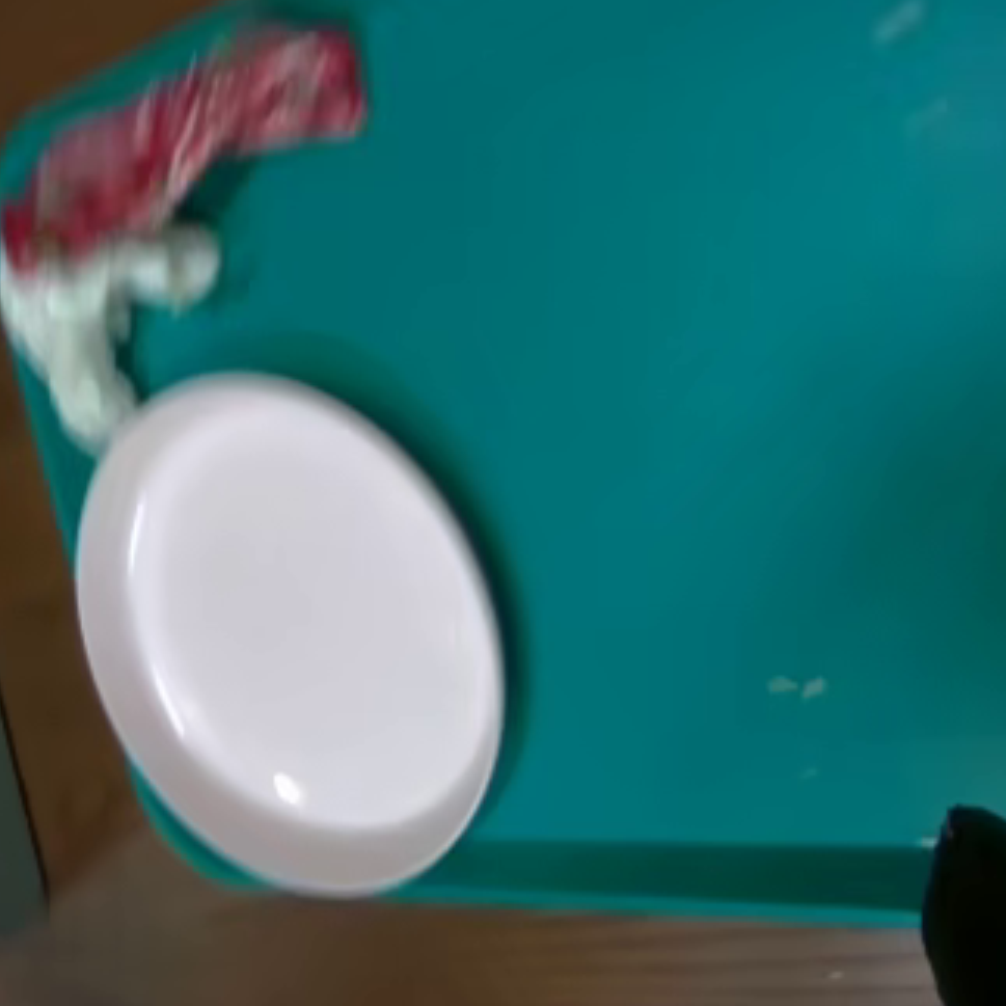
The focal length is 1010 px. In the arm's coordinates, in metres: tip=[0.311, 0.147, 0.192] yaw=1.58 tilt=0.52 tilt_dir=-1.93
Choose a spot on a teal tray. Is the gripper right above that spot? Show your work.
Teal tray: pixel (714, 263)
Going straight down, the gripper lands at: (806, 453)
Gap right in the picture ~ -0.029 m
Gap up in the picture ~ 0.049 m
Picture right, in the arm's axes = (cos(yaw), sin(yaw)) = (cos(1.58), sin(1.58)) = (-0.009, 1.000)
Picture up, in the arm's axes = (-sin(yaw), cos(yaw)) = (-1.000, -0.009)
Move = gap right * picture right + gap up * picture up = -0.029 * (-0.009, 1.000) + 0.049 * (-1.000, -0.009) = (-0.049, -0.029) m
Goal = tip + move = (0.311, 0.147) + (-0.049, -0.029) = (0.262, 0.118) m
Distance to move = sqrt((-0.049)**2 + (-0.029)**2) = 0.057 m
Lined up (within 0.02 m)? 0.057 >= 0.02, so no
